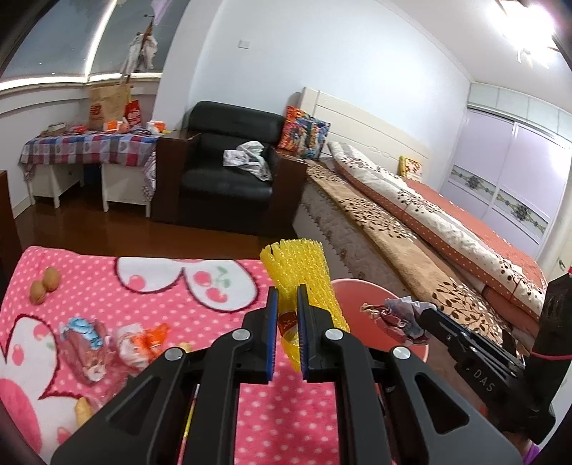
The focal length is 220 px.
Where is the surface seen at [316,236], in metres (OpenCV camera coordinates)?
(0.157, 0.005, 1.163)

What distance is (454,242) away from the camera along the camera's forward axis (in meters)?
0.643

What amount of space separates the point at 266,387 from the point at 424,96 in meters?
2.935

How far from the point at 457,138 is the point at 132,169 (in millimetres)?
3689

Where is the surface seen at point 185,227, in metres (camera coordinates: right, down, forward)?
(-0.639, -0.055, 1.290)

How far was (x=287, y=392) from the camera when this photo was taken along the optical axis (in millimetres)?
218

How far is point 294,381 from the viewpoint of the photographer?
0.233m

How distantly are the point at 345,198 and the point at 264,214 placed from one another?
534 mm

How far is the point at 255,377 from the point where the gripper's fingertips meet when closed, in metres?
0.069

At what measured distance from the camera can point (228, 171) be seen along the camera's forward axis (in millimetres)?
1287

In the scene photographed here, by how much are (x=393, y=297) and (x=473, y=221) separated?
1551 mm

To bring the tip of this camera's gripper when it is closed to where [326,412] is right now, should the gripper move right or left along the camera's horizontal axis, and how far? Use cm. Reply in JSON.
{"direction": "right", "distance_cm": 4.7}

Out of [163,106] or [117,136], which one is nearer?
[117,136]

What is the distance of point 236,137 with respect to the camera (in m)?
1.510

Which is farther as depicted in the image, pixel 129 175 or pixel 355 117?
pixel 355 117

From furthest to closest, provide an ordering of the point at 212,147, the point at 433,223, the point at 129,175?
the point at 212,147 → the point at 129,175 → the point at 433,223

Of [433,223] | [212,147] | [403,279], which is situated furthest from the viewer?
[212,147]

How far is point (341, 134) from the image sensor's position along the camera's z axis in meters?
1.790

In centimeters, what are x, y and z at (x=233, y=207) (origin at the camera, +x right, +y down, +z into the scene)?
(-31.9, -16.9, 128.8)

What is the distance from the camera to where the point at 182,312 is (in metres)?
0.275

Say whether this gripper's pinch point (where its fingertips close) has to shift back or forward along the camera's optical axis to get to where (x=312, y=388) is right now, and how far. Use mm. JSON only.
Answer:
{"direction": "forward", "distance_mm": 95}

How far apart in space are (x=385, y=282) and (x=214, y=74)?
6.258ft

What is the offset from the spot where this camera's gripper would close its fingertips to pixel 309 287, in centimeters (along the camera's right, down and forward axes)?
(1.4, -0.3, 0.2)

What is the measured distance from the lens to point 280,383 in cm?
22.8

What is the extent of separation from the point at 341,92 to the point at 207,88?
47.19 inches

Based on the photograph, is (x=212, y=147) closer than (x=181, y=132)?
No

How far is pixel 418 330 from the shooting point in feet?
0.551
